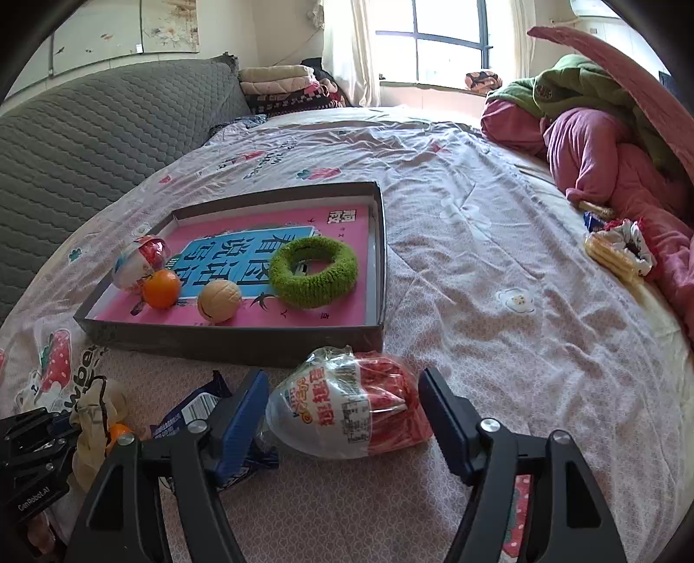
Prompt: What's the camera depth reading for the point at (x=178, y=118)? Round it.
Response: 82 centimeters

Prompt: If I'm looking through this camera, how far away is the point at (x=357, y=321)? Round it.
Response: 17 centimeters

Prompt: Determine the distance from the point at (x=357, y=321) to the point at (x=122, y=239). Round it.
Response: 42 centimeters

Prompt: Tell me the distance from the viewpoint to the point at (x=122, y=239). Round it.
Response: 32 centimeters

Prompt: how about the point at (x=302, y=139), is it farther than 25 centimeters from the camera
Reply YES or NO.
Response: YES

Prompt: the depth at the point at (x=461, y=515)? Round it.
Response: 9 centimeters

